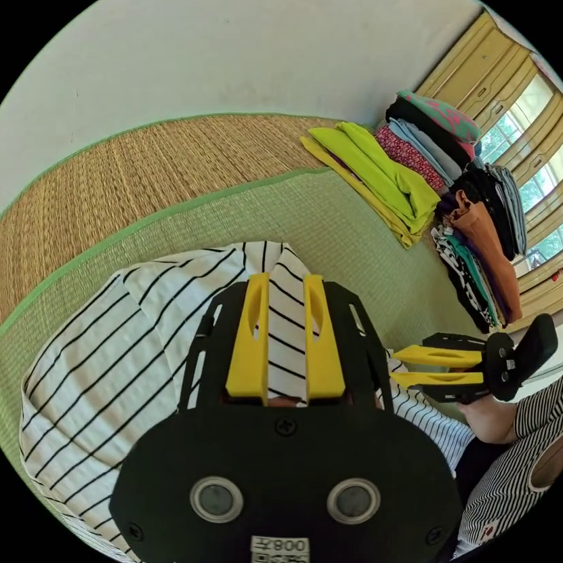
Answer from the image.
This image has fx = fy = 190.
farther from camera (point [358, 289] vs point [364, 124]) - point [364, 124]
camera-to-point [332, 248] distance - 11.4 inches
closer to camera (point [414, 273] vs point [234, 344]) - point [234, 344]
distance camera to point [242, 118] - 14.6 inches
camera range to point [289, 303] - 8.5 inches
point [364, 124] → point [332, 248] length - 36.0 inches
